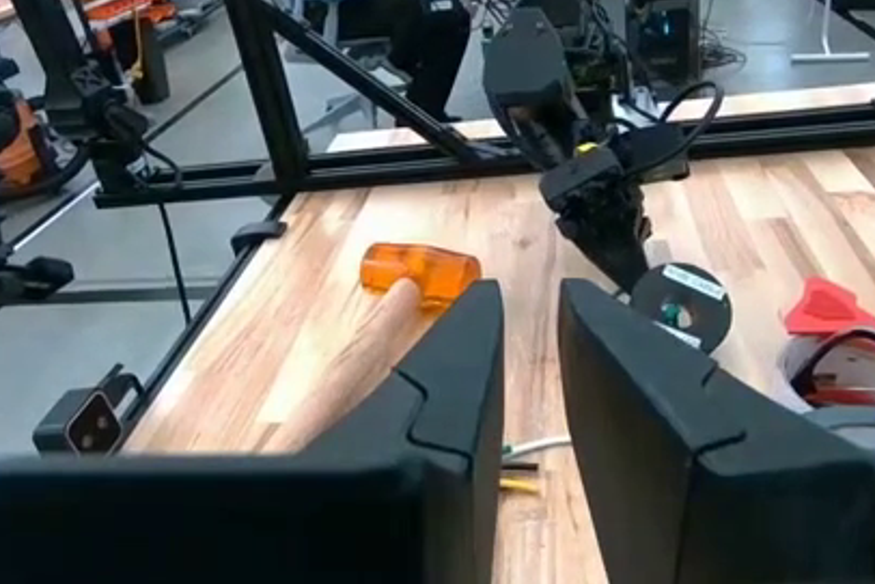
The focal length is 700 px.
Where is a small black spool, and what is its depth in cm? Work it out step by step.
Position in the image: (677, 289)
Opposite edges: (644, 274), (729, 326)
Size in pixels = sqrt((729 - 644)^2 + (326 - 274)^2) = 100 px
Physical size: about 6.7 cm
Distance from the camera = focal length * physical size / size in pixels = 700 * 6.7 / 100 = 46.9 cm
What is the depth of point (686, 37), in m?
2.77
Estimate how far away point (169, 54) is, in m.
4.90
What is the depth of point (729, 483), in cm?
5.3
